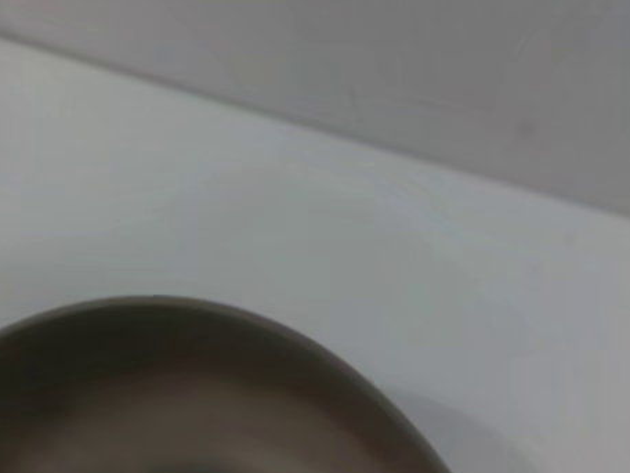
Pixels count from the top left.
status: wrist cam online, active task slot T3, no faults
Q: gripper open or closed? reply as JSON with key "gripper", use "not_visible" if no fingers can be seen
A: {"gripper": "not_visible"}
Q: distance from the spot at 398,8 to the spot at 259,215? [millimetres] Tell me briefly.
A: approx 119 mm
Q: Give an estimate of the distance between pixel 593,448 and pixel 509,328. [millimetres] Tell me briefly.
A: ~60 mm
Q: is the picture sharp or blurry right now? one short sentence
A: The picture is blurry.
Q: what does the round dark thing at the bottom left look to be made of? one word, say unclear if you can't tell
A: unclear
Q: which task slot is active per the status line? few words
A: Task slot T3
